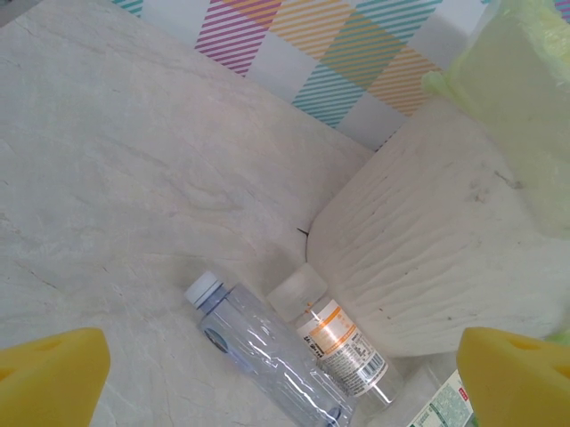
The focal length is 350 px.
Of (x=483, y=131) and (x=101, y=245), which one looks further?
(x=101, y=245)

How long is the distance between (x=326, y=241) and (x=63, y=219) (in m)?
0.262

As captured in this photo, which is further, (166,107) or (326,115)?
(326,115)

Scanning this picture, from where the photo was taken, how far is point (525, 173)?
204 millimetres

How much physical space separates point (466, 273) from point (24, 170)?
1.283 feet

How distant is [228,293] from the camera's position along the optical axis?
309mm

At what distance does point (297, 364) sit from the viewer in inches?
12.09

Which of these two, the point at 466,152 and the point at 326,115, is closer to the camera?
the point at 466,152

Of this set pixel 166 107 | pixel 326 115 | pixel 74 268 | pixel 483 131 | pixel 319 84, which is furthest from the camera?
pixel 326 115

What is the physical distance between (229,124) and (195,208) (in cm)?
15.0

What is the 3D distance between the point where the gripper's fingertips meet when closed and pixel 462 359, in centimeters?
4.8

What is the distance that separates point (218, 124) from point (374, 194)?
24.7 cm

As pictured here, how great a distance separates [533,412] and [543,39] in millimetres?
216

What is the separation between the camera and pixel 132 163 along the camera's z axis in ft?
1.248

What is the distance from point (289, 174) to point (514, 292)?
0.309m

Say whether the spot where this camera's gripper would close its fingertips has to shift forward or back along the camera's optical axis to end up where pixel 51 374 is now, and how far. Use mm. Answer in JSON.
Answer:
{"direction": "back", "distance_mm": 21}

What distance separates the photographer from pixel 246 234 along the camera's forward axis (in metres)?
0.404

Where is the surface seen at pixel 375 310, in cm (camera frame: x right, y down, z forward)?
(9.3, 9.3, 34.0)

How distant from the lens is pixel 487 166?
223 millimetres

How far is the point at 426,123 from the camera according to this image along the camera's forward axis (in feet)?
0.927

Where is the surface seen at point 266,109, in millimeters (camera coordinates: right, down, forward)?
(-20, -160, 533)

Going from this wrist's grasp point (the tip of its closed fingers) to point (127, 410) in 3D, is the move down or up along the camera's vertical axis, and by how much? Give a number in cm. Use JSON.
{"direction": "down", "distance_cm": 11.8}

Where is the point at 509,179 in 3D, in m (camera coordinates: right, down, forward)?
(0.141, -0.022, 0.212)

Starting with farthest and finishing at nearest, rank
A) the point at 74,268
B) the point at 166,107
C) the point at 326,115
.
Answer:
the point at 326,115, the point at 166,107, the point at 74,268

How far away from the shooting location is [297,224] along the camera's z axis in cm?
44.9

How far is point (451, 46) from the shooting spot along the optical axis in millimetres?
474

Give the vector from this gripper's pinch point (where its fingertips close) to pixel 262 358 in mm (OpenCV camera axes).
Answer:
(-16, 92, 215)
